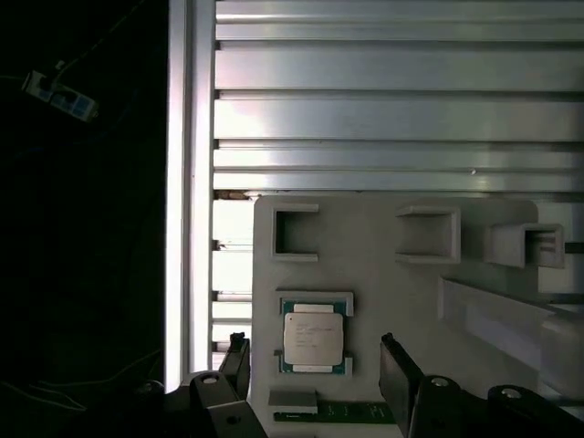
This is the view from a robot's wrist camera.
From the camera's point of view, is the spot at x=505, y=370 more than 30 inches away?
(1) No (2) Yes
1
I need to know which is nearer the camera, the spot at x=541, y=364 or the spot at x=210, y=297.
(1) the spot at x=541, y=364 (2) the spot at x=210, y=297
1
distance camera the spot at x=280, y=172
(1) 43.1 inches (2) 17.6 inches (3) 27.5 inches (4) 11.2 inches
4
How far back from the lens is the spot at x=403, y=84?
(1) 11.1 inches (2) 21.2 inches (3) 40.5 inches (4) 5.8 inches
1
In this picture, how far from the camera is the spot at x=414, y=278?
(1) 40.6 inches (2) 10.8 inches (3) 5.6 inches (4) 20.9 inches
2
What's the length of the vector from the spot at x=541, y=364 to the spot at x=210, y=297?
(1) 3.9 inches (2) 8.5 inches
2
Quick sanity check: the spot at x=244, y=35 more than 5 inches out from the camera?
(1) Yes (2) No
1
